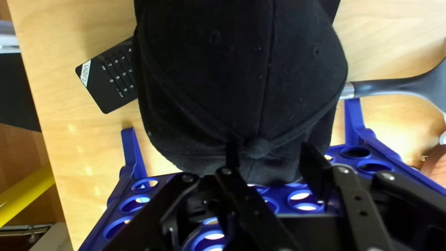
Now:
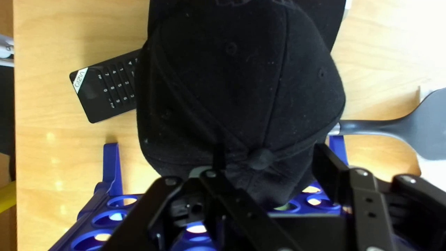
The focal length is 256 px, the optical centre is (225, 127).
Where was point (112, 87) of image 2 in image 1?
[117, 77]
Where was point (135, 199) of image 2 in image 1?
[156, 182]
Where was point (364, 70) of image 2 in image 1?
[382, 22]
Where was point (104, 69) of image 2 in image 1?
[106, 60]
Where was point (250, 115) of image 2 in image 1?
[248, 106]
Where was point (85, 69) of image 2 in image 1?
[88, 62]
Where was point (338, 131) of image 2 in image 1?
[352, 95]
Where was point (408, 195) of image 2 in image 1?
on the gripper
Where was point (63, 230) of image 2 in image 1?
[101, 208]
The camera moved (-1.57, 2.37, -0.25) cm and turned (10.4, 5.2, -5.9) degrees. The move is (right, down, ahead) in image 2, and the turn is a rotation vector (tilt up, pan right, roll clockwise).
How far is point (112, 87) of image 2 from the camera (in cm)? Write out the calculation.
In image 1: (117, 77)
Lens distortion: small
Corrected for the turn = (117, 77) rotated by (-10.4, -5.2, 5.9) degrees = (95, 111)
Parallax in y = 111 - 87 = 24 px
Pixels from centre = 111 - 127 = -16 px
Depth = (focal length * move down - pixels from centre * move ahead) / parallax = (256 * 2.37 - (-16) * (-0.25)) / 24 = (606.72 - 4) / 24 = 602.72 / 24 = 25.1 cm
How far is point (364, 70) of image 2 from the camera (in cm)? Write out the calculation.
In image 1: (382, 22)
Lens distortion: small
Corrected for the turn = (382, 22) rotated by (-10.4, -5.2, 5.9) degrees = (352, 90)
Parallax in y = 90 - 70 = 20 px
Pixels from centre = 90 - 127 = -37 px
Depth = (focal length * move down - pixels from centre * move ahead) / parallax = (256 * 2.37 - (-37) * (-0.25)) / 20 = (606.72 - 9.25) / 20 = 597.47 / 20 = 29.9 cm
